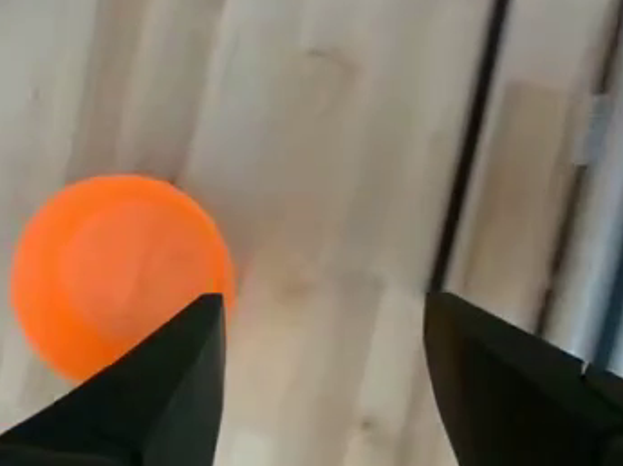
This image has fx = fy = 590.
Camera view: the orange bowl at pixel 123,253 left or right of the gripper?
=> left
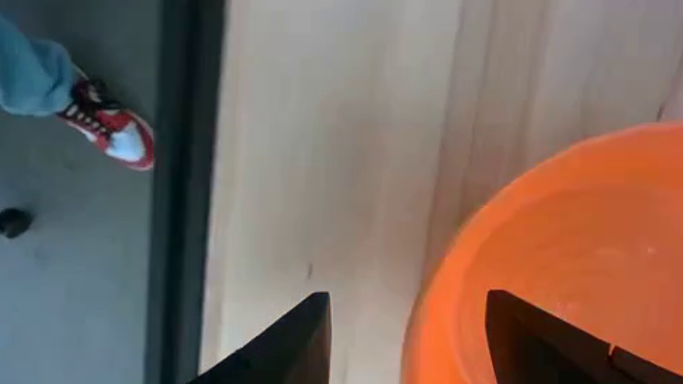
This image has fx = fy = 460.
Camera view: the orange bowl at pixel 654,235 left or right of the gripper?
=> right
